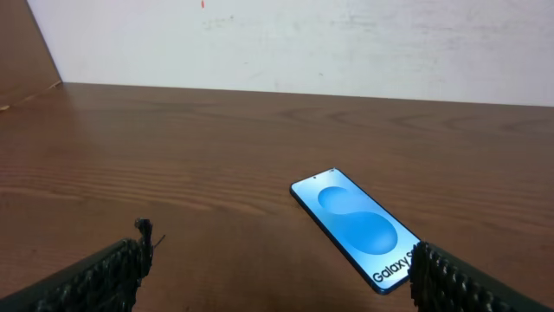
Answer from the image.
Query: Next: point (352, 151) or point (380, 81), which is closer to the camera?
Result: point (352, 151)
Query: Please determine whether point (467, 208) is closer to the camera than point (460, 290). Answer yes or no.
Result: no
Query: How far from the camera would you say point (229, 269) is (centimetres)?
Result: 25 centimetres
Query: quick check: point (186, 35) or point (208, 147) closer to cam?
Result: point (208, 147)
